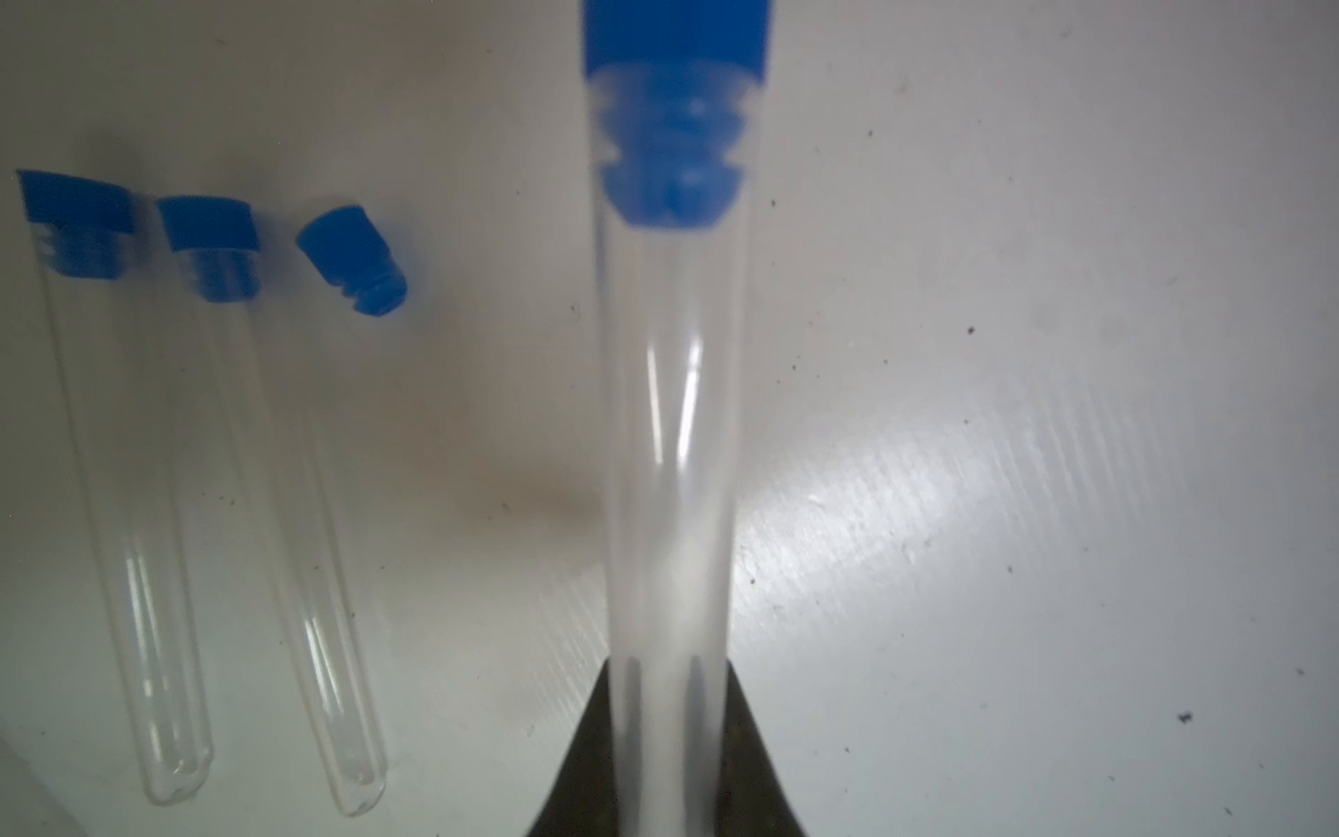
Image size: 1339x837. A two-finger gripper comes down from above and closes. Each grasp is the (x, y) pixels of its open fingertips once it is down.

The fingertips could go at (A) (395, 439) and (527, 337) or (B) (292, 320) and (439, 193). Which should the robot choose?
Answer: B

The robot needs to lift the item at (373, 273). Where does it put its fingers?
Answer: [[312, 314], [430, 219]]

